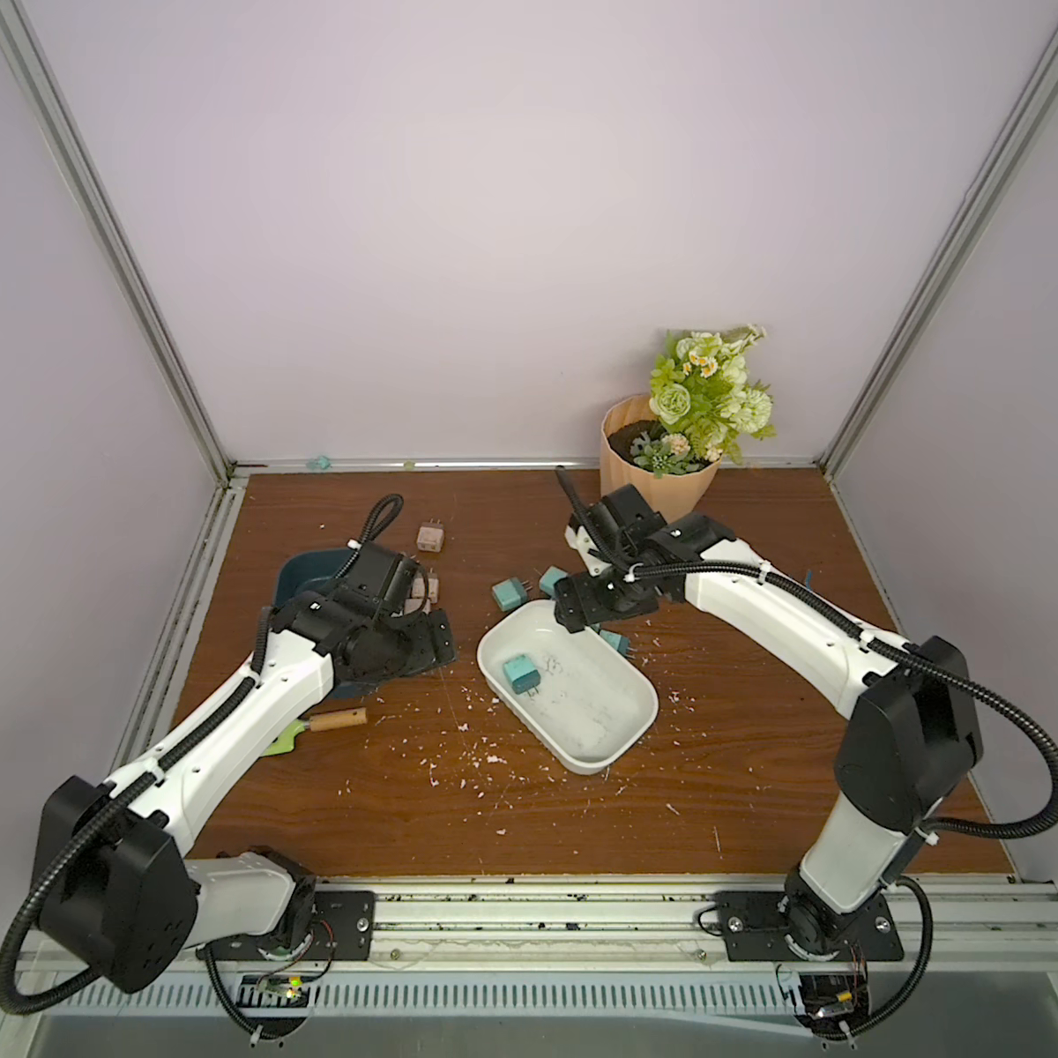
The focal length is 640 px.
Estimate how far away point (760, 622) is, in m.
0.548
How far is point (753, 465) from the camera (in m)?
1.266
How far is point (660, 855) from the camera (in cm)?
80.3
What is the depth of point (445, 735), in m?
0.902
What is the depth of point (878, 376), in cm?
107.6
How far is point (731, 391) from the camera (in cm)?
91.4
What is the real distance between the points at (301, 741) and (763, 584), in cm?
65.9
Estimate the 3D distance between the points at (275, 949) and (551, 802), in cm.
36.1
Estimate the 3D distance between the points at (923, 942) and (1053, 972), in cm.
16.5
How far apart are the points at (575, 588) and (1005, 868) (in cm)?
64.4
